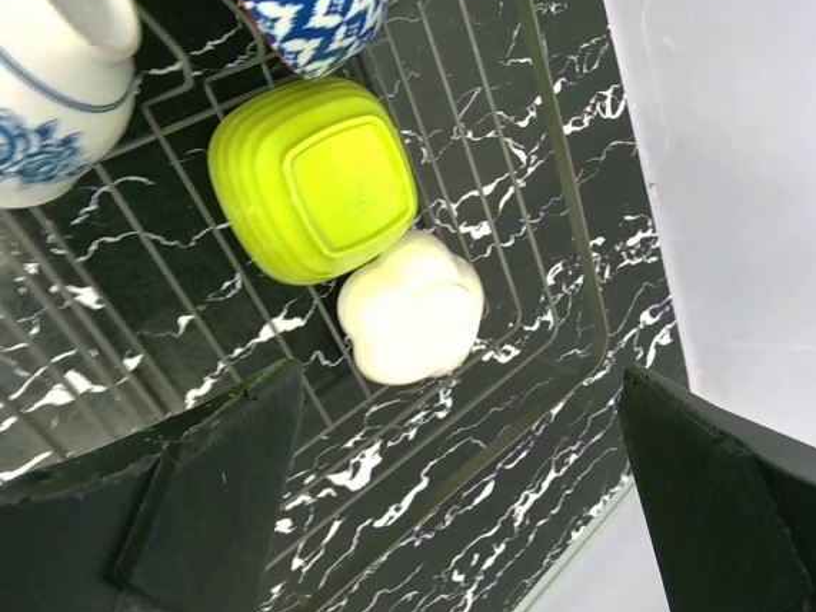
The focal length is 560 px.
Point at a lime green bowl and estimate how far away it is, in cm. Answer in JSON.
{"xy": [309, 165], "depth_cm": 25.7}
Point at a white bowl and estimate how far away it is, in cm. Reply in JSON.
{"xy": [72, 40], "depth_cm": 17.0}
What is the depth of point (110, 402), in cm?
29.1
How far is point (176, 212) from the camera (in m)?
0.29
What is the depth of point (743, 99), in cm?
41.0
